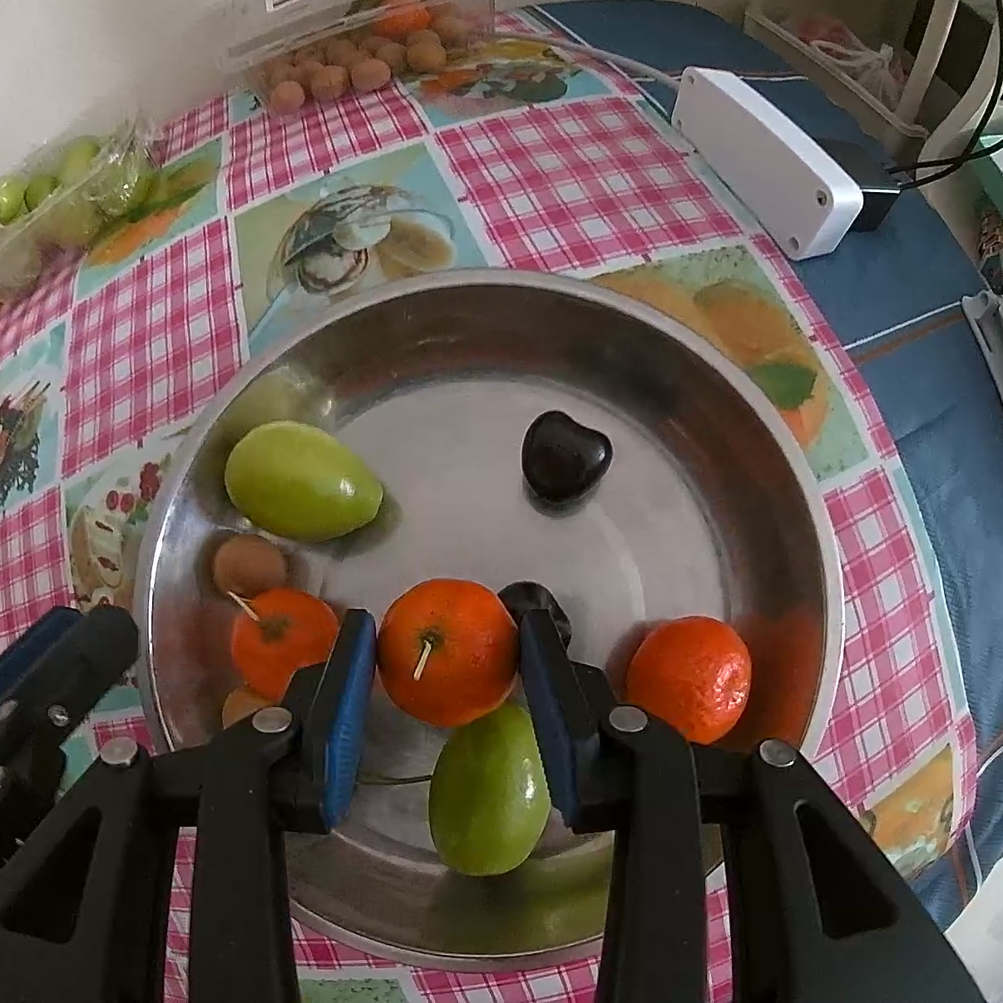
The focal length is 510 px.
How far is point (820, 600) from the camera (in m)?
0.124
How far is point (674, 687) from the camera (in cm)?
12.7
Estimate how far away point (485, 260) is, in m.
0.212
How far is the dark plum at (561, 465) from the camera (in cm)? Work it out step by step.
True span ≈ 2.8 cm
Opposite edges: (522, 444), (597, 485)
Span in pixels = sqrt((597 - 522)^2 + (485 - 444)^2) = 85 px
Depth = focal length * true span / span in pixels = 510 * 2.8 / 85 = 16.8 cm
